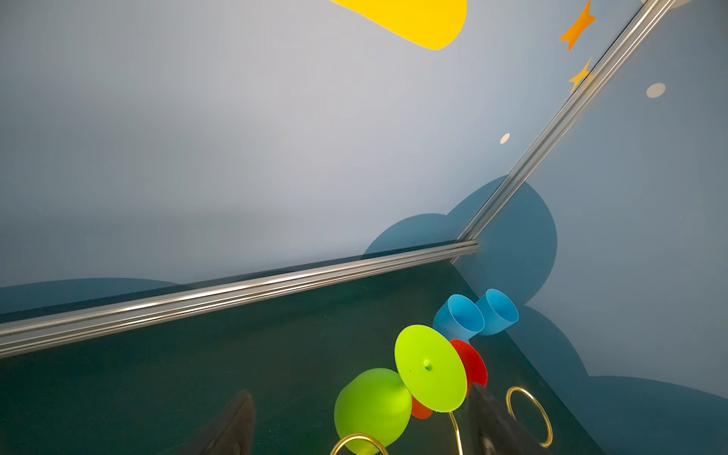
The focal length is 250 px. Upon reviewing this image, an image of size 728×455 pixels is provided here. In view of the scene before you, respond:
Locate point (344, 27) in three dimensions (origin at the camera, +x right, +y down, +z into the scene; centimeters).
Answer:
(-1.5, -23.4, 28.5)

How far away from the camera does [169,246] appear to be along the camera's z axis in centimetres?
37.3

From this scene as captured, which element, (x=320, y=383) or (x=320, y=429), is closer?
(x=320, y=429)

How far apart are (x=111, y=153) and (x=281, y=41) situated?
0.206 metres

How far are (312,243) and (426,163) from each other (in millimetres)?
283

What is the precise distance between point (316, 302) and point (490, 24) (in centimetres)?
55.5

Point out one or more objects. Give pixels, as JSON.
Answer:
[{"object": "green wine glass", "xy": [372, 405]}]

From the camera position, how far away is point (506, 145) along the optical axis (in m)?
0.622

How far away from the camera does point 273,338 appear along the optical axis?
1.671 feet

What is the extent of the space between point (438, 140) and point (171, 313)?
0.544 metres

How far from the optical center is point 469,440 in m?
0.475

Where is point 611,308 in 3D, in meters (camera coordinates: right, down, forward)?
(0.618, 0.126, 0.625)

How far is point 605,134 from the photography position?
0.589 meters

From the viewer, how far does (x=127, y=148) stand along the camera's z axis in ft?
0.875

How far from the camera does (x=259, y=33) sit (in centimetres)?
25.3

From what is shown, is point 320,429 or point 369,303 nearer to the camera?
point 320,429

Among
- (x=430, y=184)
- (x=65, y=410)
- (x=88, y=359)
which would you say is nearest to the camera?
(x=65, y=410)

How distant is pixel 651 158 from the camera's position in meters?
0.540
